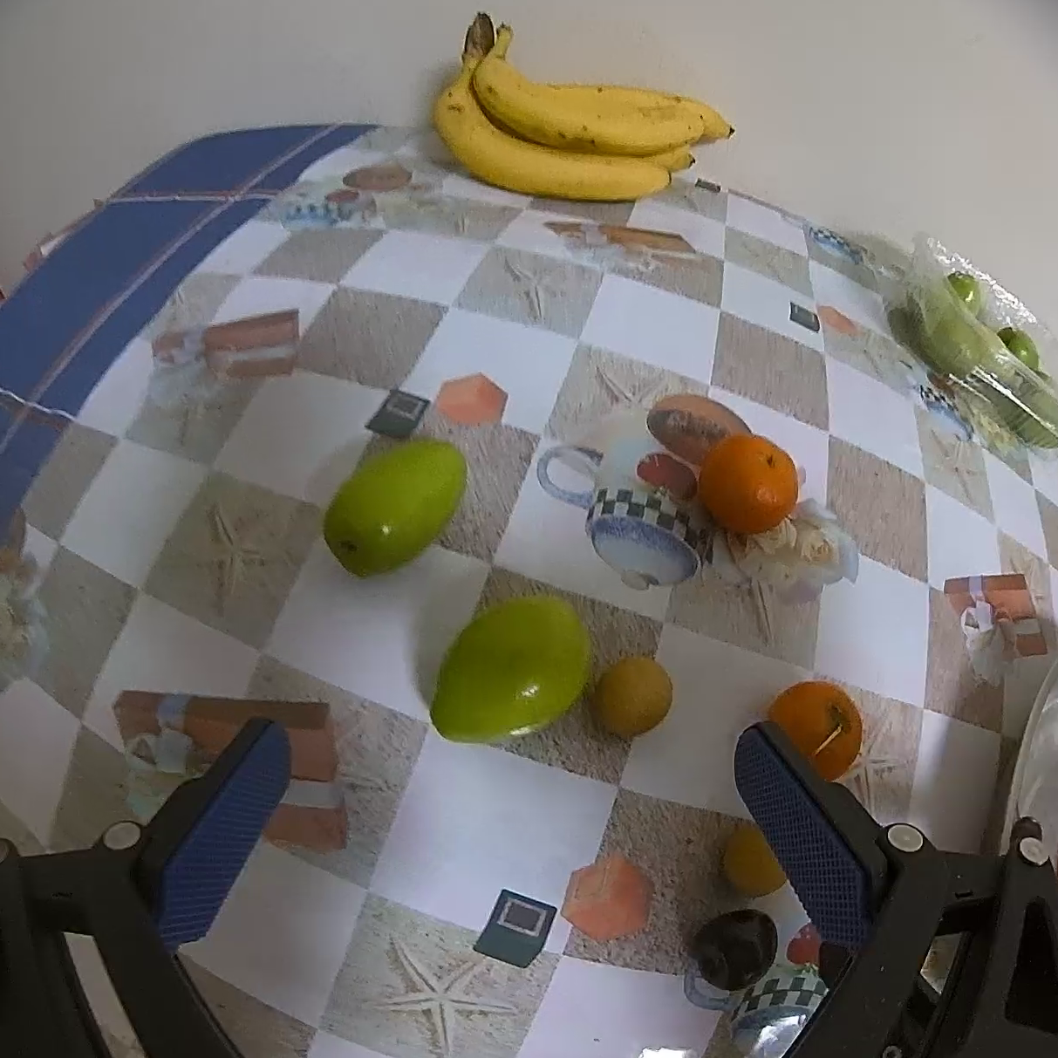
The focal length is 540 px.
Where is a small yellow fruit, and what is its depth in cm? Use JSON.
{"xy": [631, 699], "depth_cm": 15.7}
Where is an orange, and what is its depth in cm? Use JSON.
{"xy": [748, 488], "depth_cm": 17.9}
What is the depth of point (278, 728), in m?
0.10
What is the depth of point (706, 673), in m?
0.18
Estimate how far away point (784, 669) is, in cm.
18.2
